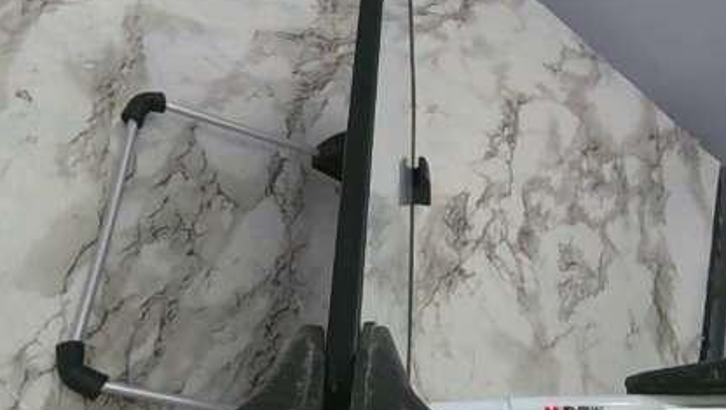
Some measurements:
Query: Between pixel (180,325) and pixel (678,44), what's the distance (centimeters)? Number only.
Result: 57.4
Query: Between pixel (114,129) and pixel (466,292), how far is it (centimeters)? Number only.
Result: 21.0
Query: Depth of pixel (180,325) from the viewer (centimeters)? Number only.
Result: 33.0
